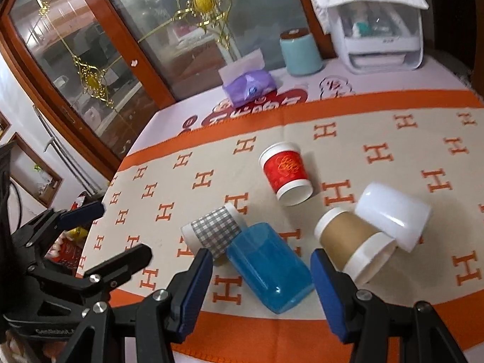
Which would a vertical shutter slit moving right-to-left across the frame expose first, the red paper cup at pixel (x=281, y=162) or the white cup at pixel (x=393, y=212)? Answer: The white cup.
If the image were rotated 180 degrees in its own plane, which side of the red paper cup at pixel (x=281, y=162) would the white cup at pixel (x=393, y=212) be on, left or right? Answer: Left.
